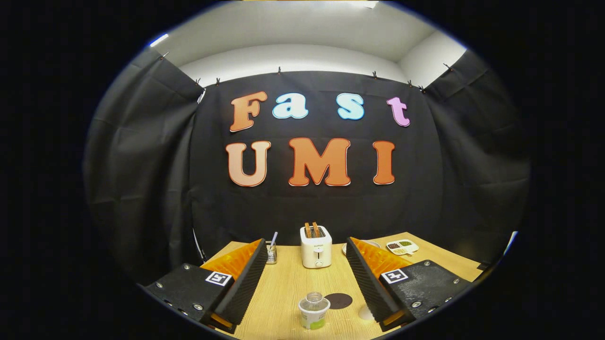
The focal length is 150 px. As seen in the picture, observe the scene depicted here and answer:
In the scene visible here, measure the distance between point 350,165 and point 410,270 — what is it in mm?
818

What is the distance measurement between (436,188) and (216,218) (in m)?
1.554

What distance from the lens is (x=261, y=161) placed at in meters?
0.824

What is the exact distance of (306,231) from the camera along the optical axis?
62.9 centimetres

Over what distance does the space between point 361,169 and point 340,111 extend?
433 mm

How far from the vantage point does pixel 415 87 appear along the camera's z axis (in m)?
0.962

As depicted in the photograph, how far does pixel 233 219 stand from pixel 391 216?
3.170 feet

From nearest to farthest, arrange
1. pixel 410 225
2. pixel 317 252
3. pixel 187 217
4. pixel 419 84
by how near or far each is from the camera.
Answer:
pixel 317 252, pixel 187 217, pixel 410 225, pixel 419 84

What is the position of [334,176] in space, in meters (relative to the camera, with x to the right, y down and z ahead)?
(0.151, 0.002, 0.833)

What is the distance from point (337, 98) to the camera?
2.900ft

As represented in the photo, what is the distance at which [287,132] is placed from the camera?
2.774 ft

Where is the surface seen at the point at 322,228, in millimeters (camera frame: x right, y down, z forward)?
(69, 264, 637)

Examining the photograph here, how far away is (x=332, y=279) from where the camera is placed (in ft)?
1.420

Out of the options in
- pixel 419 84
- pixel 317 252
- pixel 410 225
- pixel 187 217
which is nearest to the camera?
pixel 317 252

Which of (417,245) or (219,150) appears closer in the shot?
(417,245)

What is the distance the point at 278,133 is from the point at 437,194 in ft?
4.124

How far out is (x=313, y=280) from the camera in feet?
1.420

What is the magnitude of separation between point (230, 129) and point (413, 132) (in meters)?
1.269

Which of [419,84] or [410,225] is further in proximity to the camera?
[419,84]

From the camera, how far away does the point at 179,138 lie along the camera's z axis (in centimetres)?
71.8

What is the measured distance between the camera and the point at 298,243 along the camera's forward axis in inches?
31.64

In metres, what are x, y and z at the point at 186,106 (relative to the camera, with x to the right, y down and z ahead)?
(-0.869, -0.575, 0.755)
